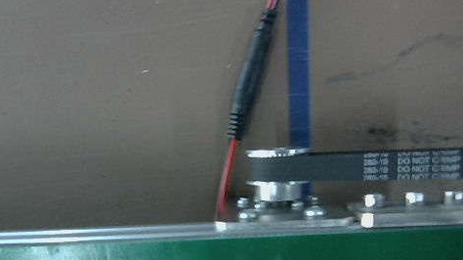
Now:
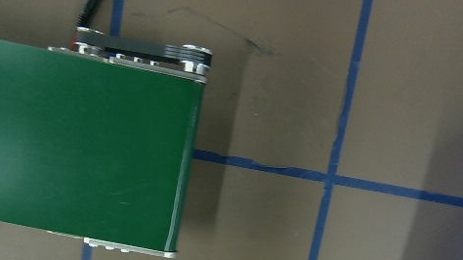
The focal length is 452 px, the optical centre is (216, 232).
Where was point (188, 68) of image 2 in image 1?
out of view
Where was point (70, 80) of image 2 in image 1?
out of view
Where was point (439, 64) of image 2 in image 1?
out of view
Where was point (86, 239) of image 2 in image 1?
out of view
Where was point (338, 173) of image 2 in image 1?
out of view
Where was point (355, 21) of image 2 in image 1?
out of view
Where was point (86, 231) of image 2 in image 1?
out of view
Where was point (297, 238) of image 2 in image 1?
out of view
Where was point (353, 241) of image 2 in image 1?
out of view
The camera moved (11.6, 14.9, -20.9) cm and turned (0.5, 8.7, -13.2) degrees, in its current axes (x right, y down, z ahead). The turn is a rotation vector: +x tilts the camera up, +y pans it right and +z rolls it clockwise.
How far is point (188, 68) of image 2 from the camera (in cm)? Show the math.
In image 1: out of view, so can't triangulate
Estimated depth ≈ 38.1 cm
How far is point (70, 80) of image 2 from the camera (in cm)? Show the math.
In image 1: out of view, so can't triangulate
Estimated depth ≈ 37.2 cm
